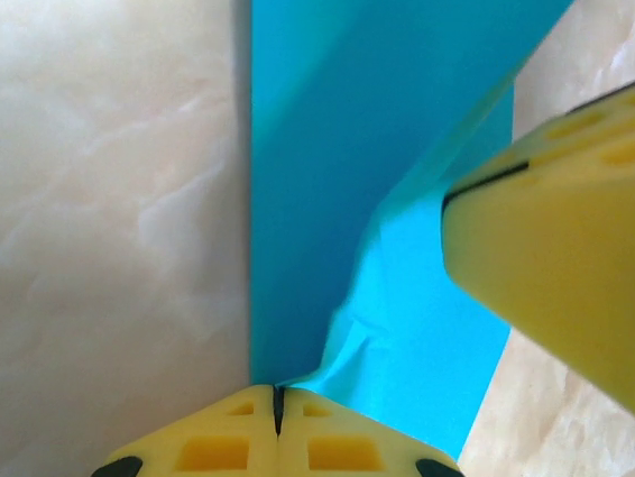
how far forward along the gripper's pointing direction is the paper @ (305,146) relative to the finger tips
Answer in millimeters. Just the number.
26

